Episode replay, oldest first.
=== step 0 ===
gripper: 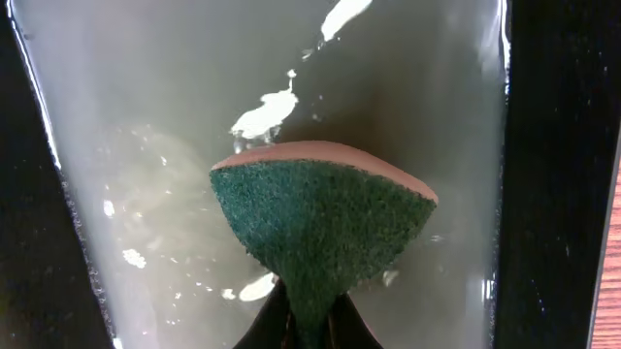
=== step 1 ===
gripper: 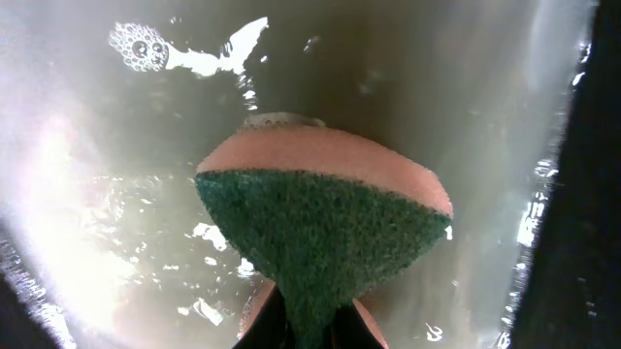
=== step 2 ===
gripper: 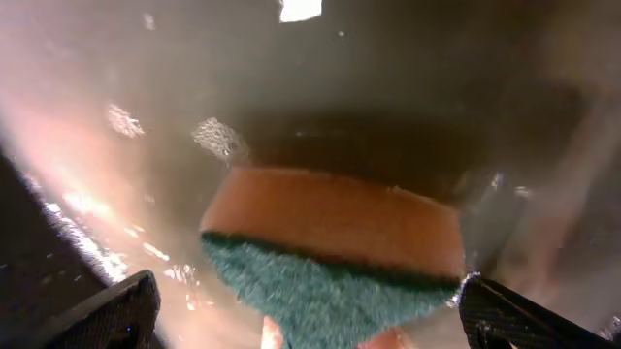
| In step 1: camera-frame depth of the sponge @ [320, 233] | 65 mm |
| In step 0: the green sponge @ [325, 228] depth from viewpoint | 73 mm |
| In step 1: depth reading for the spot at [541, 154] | 88 mm |
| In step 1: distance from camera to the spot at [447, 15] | 74 mm |
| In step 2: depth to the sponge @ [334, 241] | 67 mm |
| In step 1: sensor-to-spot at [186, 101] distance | 83 mm |
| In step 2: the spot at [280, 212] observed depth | 71 mm |
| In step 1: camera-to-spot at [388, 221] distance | 66 mm |
